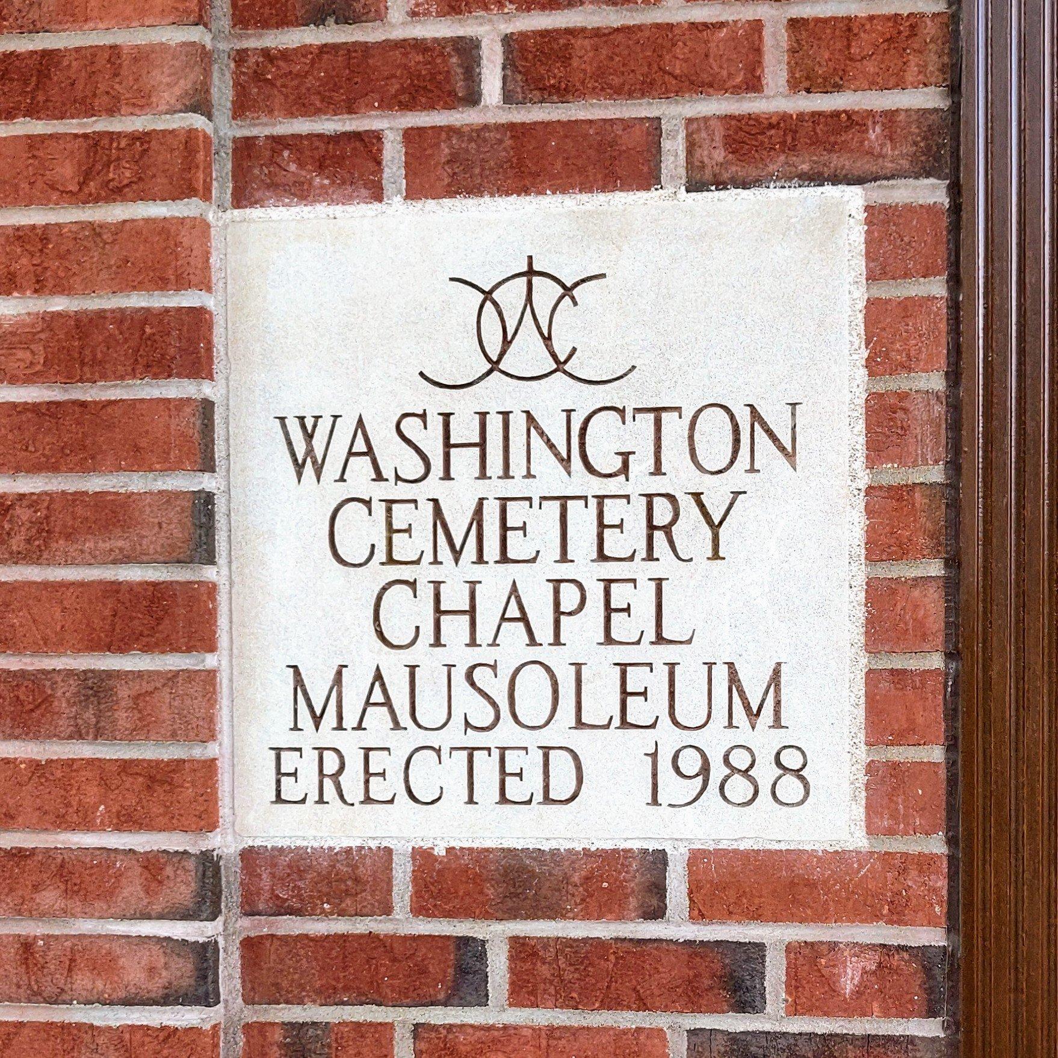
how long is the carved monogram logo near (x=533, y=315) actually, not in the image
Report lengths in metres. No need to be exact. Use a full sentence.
The estimate for the length of the carved monogram logo near (x=533, y=315) is 0.15 m.
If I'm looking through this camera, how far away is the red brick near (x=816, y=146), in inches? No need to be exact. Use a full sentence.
Along the camera's viewing axis, the red brick near (x=816, y=146) is 41 in out.
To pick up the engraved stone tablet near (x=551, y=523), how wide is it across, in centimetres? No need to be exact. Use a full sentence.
The engraved stone tablet near (x=551, y=523) measures 49 cm across.
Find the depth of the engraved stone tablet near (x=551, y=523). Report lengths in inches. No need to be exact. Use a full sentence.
The depth of the engraved stone tablet near (x=551, y=523) is 42 in.
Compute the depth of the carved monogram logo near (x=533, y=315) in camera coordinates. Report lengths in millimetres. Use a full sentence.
The estimated depth of the carved monogram logo near (x=533, y=315) from the camera is 1072 mm.
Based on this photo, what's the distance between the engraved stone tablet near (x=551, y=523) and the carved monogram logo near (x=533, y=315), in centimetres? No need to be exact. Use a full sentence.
The engraved stone tablet near (x=551, y=523) and the carved monogram logo near (x=533, y=315) are 15 cm apart.
